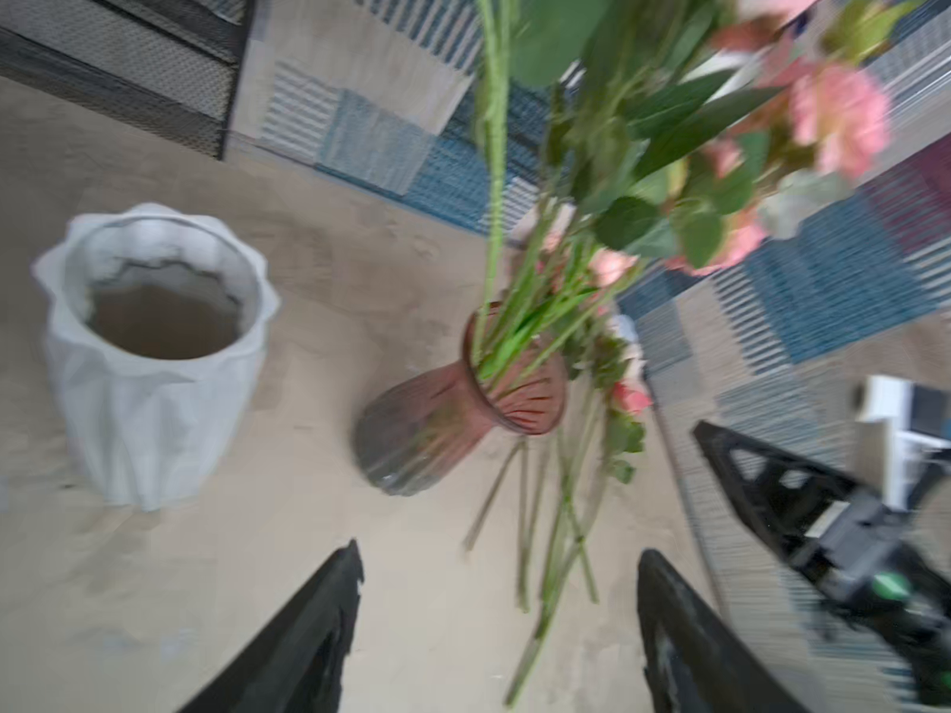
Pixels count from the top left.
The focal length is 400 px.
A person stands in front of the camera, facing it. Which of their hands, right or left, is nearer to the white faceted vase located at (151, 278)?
Right.
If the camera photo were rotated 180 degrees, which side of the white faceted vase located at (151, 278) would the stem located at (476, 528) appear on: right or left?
Left.
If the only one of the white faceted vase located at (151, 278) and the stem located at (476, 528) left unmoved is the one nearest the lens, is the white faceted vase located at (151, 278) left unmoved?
Yes.
